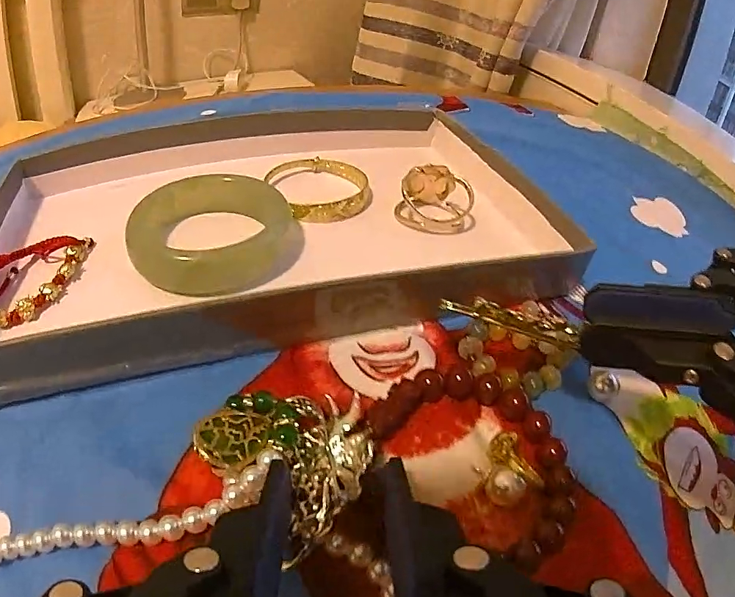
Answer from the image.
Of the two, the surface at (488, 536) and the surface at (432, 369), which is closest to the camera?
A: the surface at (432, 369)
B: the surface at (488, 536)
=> B: the surface at (488, 536)
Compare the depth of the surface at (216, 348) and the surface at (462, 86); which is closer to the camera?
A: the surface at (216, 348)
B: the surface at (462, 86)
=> A: the surface at (216, 348)
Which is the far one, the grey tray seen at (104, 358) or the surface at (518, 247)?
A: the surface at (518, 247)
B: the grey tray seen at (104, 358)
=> A: the surface at (518, 247)
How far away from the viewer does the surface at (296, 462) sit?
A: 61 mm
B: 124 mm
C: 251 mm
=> B: 124 mm
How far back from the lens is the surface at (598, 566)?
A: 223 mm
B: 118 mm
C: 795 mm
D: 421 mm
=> B: 118 mm
